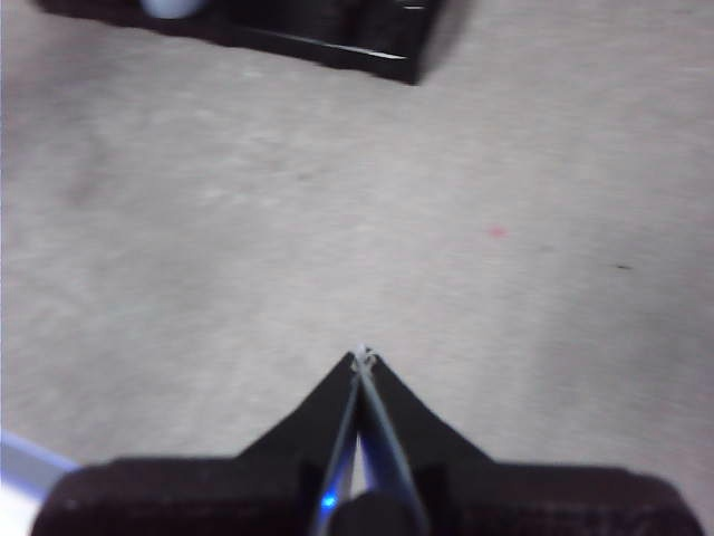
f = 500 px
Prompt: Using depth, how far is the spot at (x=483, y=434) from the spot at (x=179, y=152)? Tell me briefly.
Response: Estimated: 0.327 metres.

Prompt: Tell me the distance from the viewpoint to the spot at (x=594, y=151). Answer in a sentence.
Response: That's 0.390 metres.

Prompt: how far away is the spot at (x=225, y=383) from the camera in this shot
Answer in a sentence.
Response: It's roughly 0.353 metres from the lens.

